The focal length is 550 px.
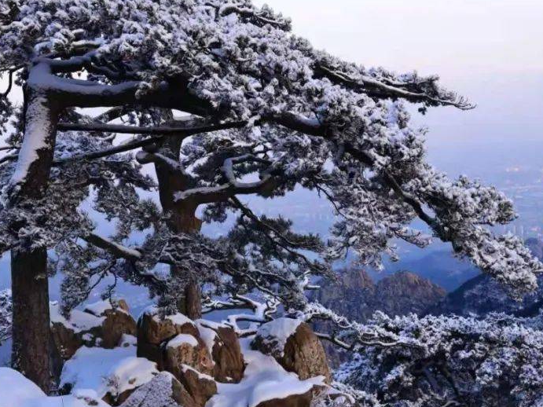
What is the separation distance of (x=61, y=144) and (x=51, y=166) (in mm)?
2055

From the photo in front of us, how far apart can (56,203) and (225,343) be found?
4.62 m

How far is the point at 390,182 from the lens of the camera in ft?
29.7

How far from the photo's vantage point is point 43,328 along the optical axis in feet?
31.2

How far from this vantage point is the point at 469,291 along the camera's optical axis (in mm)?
52260

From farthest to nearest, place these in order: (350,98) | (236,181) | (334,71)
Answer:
1. (236,181)
2. (334,71)
3. (350,98)

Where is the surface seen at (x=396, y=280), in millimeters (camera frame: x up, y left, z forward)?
(-8192, -13389, 59570)

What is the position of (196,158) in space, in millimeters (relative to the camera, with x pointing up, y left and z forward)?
(1204, 1983, 14726)

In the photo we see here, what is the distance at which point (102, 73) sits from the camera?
389 inches

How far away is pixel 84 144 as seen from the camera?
484 inches

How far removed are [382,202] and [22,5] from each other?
7557 millimetres

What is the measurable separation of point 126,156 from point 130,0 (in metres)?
4.73

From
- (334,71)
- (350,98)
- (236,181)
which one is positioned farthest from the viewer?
(236,181)

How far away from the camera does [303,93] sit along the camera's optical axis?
8.52 m

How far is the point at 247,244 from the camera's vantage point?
1485cm

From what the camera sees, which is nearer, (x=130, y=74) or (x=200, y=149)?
(x=130, y=74)

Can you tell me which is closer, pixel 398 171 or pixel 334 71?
pixel 398 171

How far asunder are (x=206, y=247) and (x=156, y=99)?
3.17m

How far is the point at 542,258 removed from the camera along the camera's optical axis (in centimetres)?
7209

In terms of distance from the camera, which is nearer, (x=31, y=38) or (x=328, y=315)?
(x=31, y=38)

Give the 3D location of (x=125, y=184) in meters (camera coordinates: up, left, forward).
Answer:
(0.47, 3.52, 13.39)

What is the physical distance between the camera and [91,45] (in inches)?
358

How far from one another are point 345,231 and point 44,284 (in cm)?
735
